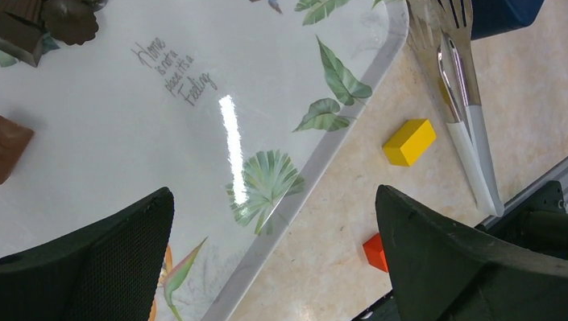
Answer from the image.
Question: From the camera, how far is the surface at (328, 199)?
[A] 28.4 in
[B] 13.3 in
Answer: B

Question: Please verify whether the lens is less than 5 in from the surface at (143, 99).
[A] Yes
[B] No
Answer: B

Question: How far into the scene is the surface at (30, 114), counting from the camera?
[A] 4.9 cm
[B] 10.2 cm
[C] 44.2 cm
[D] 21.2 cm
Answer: D

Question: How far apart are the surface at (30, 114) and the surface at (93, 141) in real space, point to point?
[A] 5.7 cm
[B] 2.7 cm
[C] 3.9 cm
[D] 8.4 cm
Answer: C

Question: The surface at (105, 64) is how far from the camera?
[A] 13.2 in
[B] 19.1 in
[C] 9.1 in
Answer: C

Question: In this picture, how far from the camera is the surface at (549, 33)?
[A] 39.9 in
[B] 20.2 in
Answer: B

